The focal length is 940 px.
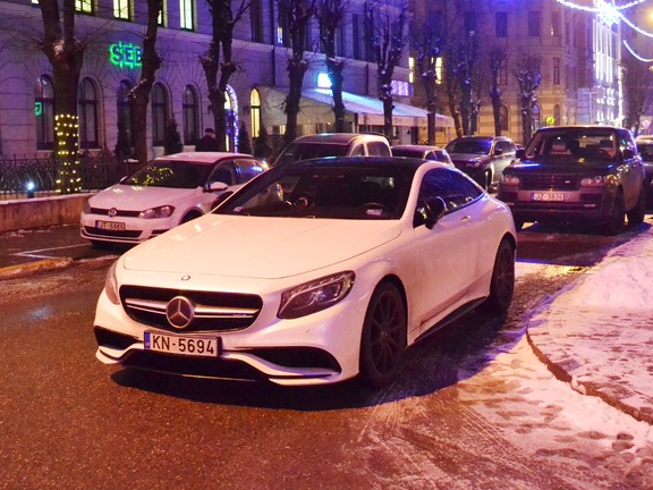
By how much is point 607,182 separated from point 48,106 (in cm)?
1915

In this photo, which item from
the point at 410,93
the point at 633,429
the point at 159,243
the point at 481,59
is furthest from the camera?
the point at 481,59

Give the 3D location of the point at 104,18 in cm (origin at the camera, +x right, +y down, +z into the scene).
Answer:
(-705, -720, 2992)

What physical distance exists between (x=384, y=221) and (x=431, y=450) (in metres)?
2.05

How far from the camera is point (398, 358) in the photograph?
623cm

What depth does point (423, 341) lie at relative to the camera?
296 inches

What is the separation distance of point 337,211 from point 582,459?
9.12 feet

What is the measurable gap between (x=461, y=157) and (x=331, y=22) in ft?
41.1

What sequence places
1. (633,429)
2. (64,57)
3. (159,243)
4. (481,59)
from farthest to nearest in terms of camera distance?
(481,59)
(64,57)
(159,243)
(633,429)

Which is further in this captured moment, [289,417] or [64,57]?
[64,57]

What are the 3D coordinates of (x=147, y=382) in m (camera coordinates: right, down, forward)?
(-1.19, 0.91, 6.24)

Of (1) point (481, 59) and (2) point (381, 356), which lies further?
(1) point (481, 59)

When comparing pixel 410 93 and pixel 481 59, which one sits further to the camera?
pixel 481 59

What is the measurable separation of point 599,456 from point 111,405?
9.44 feet

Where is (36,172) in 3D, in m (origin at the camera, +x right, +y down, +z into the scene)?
(-5.77, -1.43, 18.74)

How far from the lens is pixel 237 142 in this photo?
121ft

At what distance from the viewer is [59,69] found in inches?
805

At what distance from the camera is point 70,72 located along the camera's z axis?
809 inches

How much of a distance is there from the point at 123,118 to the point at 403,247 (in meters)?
26.4

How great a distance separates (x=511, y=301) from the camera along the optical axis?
9.33m

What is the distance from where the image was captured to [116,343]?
5849 mm

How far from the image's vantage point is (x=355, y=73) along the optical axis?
47.1 meters

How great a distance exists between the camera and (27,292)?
10.4 m
